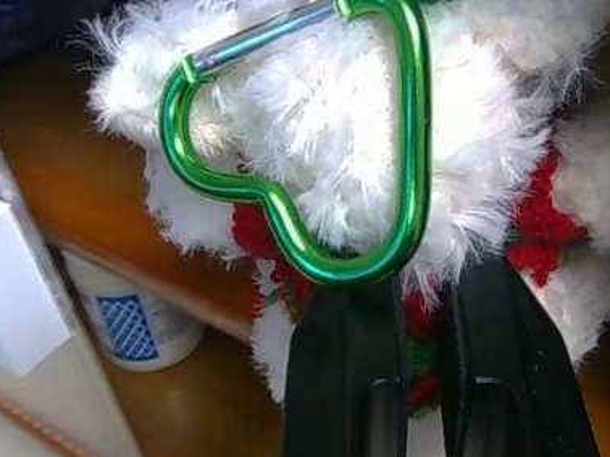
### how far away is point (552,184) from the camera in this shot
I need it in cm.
Roughly 10.1 cm.

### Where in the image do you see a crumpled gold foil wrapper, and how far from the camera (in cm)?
There isn't a crumpled gold foil wrapper in this view.

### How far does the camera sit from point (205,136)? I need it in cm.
Approximately 9.8 cm.

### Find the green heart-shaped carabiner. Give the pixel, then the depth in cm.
(321,141), 8.4 cm

